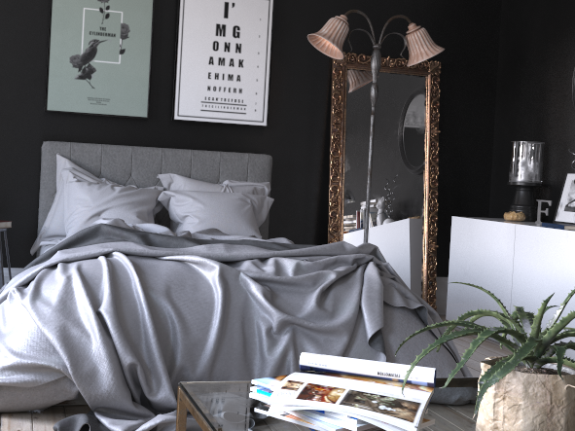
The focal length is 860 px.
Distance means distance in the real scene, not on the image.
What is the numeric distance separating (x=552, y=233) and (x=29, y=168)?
380 cm

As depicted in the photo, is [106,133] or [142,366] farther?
[106,133]

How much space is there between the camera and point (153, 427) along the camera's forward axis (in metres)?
3.56

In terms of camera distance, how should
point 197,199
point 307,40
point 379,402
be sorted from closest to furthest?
point 379,402
point 197,199
point 307,40

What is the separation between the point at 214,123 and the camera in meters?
6.84

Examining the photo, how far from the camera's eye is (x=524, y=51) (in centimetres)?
725

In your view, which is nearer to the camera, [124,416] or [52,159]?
[124,416]

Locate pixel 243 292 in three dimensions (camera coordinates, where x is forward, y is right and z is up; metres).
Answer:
(4.25, -0.22, -0.38)

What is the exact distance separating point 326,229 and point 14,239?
2.51 metres

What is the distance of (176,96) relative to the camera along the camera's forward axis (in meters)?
6.74

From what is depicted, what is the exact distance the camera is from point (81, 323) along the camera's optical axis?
389 cm

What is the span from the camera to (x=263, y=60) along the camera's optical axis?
6940 mm

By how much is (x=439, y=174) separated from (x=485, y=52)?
1162 mm

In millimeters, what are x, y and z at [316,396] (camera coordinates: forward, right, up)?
(1856, 62, -387)

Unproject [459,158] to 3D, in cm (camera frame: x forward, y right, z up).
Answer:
(758, 151, 50)

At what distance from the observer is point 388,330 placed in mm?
4339

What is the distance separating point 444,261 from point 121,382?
439 centimetres

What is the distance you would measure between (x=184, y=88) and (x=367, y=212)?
1735mm

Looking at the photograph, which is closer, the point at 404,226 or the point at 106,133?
the point at 106,133

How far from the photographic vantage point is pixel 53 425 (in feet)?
11.7

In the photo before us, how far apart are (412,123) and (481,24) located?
1117mm

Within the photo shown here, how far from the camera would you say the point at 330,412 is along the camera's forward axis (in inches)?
72.7

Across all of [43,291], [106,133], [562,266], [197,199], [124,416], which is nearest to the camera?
[124,416]
